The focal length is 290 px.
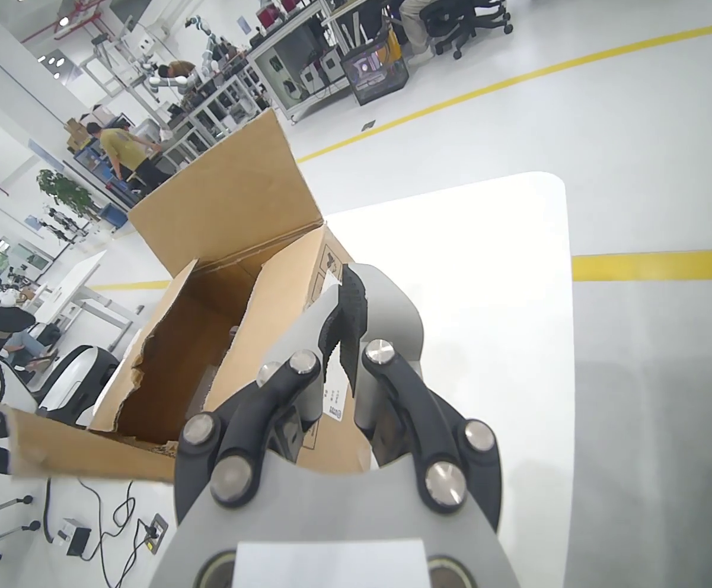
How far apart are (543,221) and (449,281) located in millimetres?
138

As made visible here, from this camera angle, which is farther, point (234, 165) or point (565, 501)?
point (234, 165)

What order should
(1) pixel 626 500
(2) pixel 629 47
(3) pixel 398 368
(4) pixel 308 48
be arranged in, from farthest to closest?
1. (4) pixel 308 48
2. (2) pixel 629 47
3. (1) pixel 626 500
4. (3) pixel 398 368

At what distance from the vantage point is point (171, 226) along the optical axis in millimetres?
370

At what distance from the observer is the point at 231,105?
13.902ft

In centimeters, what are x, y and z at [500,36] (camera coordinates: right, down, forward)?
(120.5, -213.4, 214.9)

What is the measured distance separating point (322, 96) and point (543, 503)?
3.903 m

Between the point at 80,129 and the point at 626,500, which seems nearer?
the point at 626,500

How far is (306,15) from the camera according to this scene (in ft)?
8.346

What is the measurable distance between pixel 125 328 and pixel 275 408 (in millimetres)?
2908

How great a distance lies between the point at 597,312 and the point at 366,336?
99.5 cm

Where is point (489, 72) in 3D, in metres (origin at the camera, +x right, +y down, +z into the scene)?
(0.962, -1.591, 1.907)

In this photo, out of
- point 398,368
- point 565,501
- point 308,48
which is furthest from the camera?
point 308,48

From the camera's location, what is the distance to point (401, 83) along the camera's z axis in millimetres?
2539

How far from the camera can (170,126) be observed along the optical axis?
4.057 meters

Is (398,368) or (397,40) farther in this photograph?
(397,40)

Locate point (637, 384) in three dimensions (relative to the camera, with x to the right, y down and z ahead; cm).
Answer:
(69.7, 22.6, 67.1)

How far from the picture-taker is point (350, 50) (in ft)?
8.773

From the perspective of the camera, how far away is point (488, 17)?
7.215ft

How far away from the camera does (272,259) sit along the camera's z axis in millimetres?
325

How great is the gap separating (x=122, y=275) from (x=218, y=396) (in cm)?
405.7

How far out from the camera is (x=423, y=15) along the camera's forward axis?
2231mm

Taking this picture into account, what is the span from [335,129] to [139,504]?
315.3 centimetres
